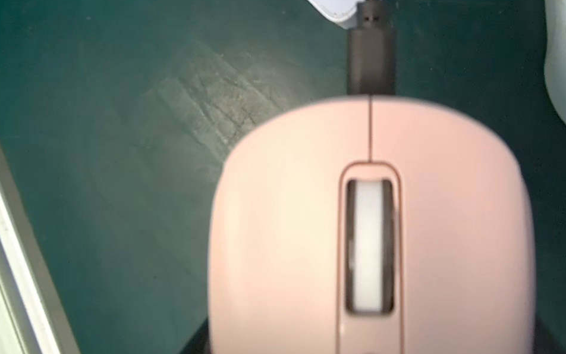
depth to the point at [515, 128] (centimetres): 15.3
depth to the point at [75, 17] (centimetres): 22.0
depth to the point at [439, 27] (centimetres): 15.8
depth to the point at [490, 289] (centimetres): 6.5
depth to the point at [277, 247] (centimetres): 7.3
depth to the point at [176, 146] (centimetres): 20.7
